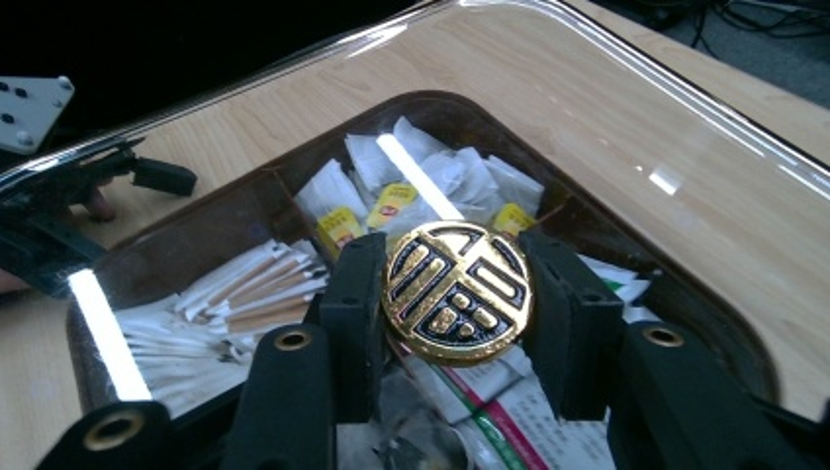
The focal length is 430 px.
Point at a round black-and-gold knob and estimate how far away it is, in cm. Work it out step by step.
Location: (457, 298)
Opposite edges: (457, 222), (457, 365)
Apparent span = 365 - 222 = 143 px
Actual span: about 3.2 cm
Distance = focal length * actual span / apparent span = 430 * 3.2 / 143 = 9.6 cm
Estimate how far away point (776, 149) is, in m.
0.304
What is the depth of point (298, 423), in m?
0.052
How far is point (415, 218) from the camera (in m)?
0.232
